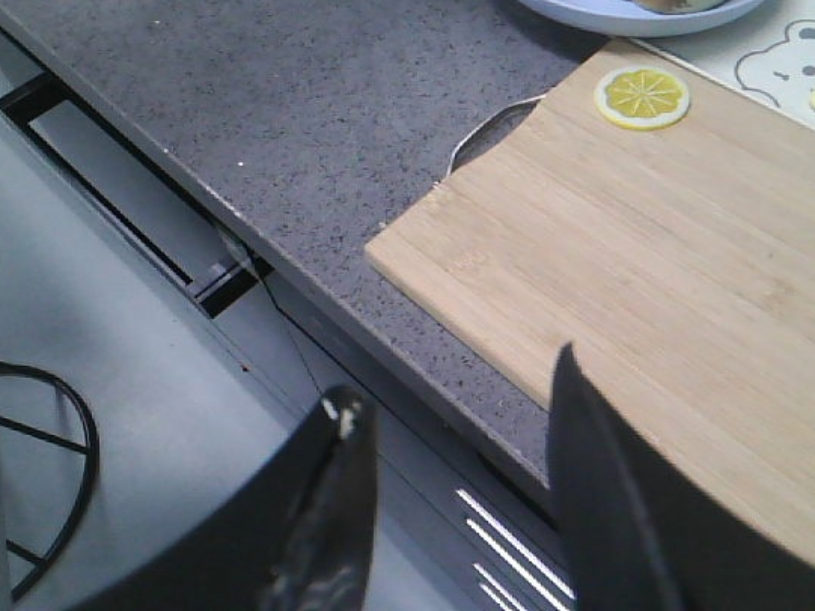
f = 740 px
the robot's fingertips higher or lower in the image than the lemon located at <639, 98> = lower
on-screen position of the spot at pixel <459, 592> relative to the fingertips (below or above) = below
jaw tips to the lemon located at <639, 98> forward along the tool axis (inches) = 14.5
